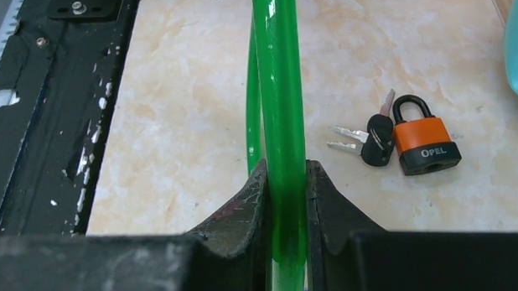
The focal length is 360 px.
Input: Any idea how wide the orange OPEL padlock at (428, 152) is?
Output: 4.1 centimeters
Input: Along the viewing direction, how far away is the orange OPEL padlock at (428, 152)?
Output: 28.7 centimeters
